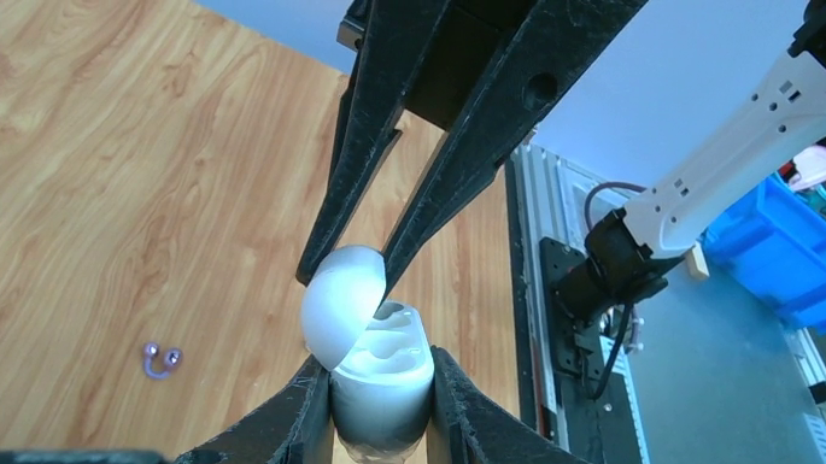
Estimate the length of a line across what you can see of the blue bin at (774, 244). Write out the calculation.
Real size: about 17.1 cm
Edges: (757, 297), (824, 221)
Size in pixels = sqrt((824 - 757)^2 + (297 - 221)^2) = 101 px
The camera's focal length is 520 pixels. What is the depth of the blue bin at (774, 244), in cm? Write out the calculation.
Depth = focal length * real size / size in pixels = 520 * 17.1 / 101 = 88.0 cm
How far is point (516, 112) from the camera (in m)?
0.135
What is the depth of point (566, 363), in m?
0.578
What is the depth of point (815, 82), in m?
0.373
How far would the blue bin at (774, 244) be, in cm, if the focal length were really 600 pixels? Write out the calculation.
Depth = focal length * real size / size in pixels = 600 * 17.1 / 101 = 101.6 cm
